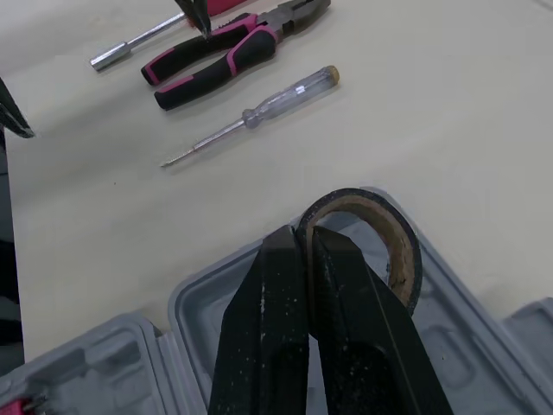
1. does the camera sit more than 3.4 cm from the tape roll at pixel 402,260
yes
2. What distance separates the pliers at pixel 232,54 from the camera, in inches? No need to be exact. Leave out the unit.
9
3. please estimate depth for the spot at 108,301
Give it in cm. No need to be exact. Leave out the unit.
19
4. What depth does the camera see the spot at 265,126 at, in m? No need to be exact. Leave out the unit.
0.23
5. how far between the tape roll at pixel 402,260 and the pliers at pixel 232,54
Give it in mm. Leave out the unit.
206
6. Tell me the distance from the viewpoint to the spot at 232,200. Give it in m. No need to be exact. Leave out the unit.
0.20
